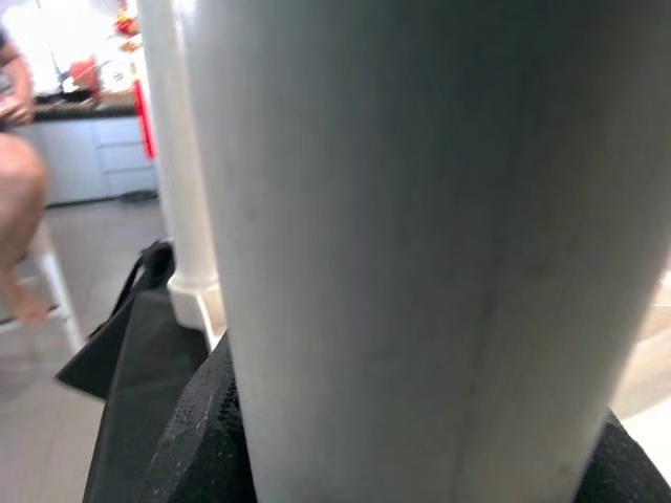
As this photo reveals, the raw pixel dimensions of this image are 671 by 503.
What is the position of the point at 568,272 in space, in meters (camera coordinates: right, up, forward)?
(0.025, -0.003, 0.045)

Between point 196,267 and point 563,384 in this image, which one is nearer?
point 563,384

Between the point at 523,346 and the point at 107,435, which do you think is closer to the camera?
the point at 523,346

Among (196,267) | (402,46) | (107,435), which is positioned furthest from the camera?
(196,267)

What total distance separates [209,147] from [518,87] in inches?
1.36

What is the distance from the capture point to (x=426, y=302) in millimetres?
46

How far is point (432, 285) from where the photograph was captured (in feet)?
0.147

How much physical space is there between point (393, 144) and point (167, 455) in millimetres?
53

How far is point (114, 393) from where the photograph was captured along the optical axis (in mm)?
292

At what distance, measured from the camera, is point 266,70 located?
4.2 cm

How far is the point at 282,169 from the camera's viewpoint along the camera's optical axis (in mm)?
44

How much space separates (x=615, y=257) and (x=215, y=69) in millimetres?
48

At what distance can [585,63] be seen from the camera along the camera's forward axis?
0.037m

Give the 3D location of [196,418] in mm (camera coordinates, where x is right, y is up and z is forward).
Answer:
(-21, -26, 64)

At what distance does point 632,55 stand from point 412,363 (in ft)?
0.122

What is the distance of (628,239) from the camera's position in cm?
4.5

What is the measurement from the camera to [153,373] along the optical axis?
1.008 ft

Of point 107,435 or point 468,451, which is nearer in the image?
point 468,451

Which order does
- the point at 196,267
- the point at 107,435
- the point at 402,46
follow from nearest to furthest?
the point at 402,46
the point at 107,435
the point at 196,267

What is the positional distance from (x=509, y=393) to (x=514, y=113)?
0.109 ft

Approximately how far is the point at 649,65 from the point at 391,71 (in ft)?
0.076

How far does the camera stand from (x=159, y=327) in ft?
1.176

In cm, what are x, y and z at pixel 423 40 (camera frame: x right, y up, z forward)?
(0.8, 1.8, 3.6)
